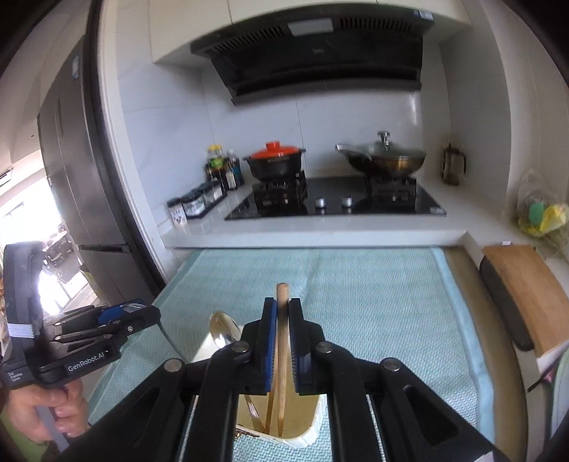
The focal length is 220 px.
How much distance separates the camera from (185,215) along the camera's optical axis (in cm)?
80.6

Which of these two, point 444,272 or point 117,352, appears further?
point 444,272

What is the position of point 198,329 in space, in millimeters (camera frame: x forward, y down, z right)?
(434, 185, -181)

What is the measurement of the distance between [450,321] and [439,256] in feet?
0.690

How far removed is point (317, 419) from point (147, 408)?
18.1 cm

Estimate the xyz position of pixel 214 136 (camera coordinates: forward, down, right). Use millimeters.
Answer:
(1070, -610, -369)

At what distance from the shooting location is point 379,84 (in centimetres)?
67.8

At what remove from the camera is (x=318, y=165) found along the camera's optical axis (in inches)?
41.17

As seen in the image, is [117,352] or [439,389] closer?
[117,352]

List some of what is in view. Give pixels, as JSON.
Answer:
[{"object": "holder", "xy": [309, 434]}, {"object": "held chopstick", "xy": [282, 341]}]

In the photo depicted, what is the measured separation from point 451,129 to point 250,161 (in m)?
0.999

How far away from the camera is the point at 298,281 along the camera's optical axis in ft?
1.698

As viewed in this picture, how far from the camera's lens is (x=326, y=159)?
3.345ft

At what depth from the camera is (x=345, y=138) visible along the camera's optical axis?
3.079 feet

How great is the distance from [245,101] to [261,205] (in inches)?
21.58

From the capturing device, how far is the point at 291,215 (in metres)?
0.693

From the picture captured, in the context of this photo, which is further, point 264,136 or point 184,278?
point 264,136

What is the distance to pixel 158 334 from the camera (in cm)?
42.6
